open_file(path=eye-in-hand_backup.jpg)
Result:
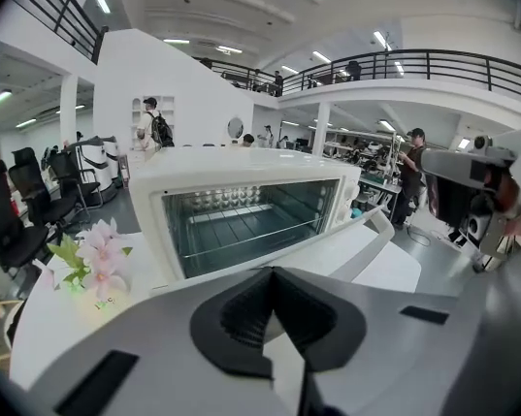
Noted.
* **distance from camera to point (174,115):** 2.64 m.
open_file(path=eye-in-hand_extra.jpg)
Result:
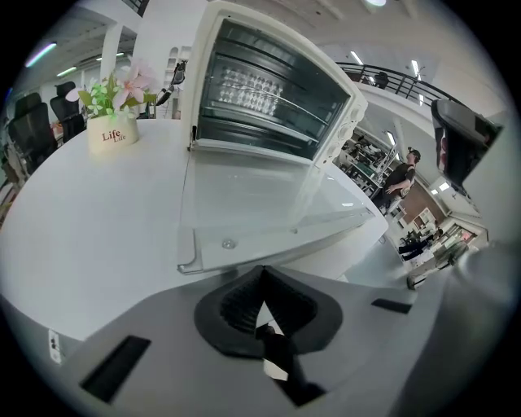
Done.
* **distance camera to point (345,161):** 1.66 m.
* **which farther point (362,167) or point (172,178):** Point (362,167).
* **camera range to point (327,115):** 0.26 m.
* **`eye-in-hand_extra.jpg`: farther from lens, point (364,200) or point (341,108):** Point (364,200).
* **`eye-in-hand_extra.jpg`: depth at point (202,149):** 0.21 m.
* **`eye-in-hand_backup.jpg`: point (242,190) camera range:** 0.45 m.
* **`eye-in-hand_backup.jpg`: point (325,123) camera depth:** 3.56 m.
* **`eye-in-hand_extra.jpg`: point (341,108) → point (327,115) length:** 0.04 m.
